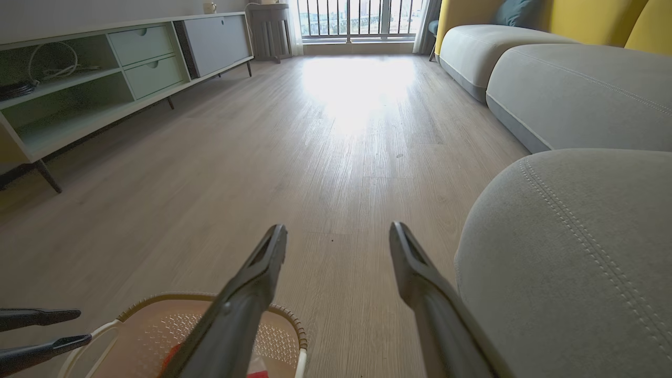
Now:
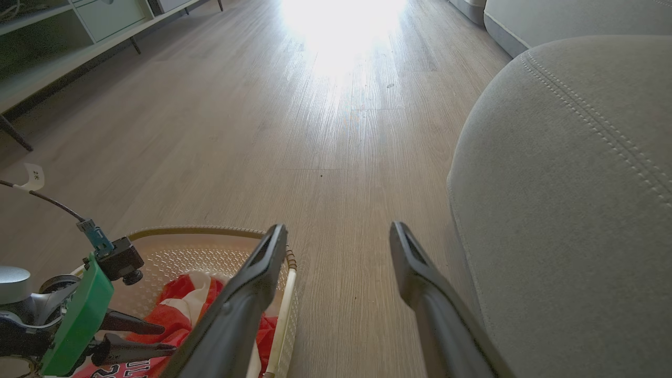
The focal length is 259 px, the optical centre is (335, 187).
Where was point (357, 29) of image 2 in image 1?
[371, 100]
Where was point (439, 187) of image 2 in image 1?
[448, 262]
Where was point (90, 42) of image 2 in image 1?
[131, 99]
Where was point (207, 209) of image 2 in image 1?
[219, 269]
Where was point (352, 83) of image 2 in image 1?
[365, 151]
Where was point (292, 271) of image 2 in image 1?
[302, 351]
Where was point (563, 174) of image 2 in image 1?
[562, 287]
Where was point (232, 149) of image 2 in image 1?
[249, 208]
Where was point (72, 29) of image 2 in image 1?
[118, 87]
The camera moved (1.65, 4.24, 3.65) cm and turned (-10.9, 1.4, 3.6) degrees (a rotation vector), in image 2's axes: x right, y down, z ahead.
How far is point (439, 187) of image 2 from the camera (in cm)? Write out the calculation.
In image 1: (448, 262)
Lens distortion: small
Corrected for the turn = (448, 262) rotated by (10.9, -1.4, -3.6) degrees = (440, 204)
Disparity in y = 204 - 187 = 17 px
Pixels from centre = 204 - 187 = 17 px
Depth = (focal length * move down - pixels from centre * move ahead) / disparity = (259 * 4.24 - 17 * 3.65) / 17 = (1098.16 - 62.05) / 17 = 1036.11 / 17 = 60.9 cm
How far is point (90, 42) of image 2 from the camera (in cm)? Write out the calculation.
In image 1: (131, 99)
Lens distortion: too large to triangulate
Depth by eye ~ 106.9 cm
